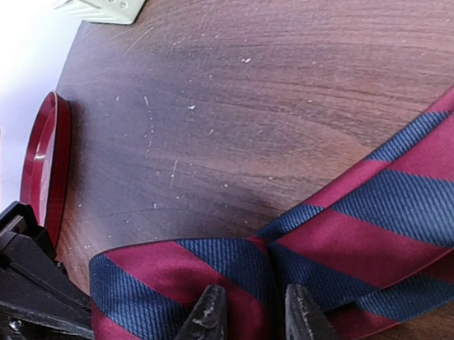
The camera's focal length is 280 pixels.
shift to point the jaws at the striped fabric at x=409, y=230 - Right 5.0cm, up 3.0cm.
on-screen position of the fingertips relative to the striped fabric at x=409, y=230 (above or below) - Below.
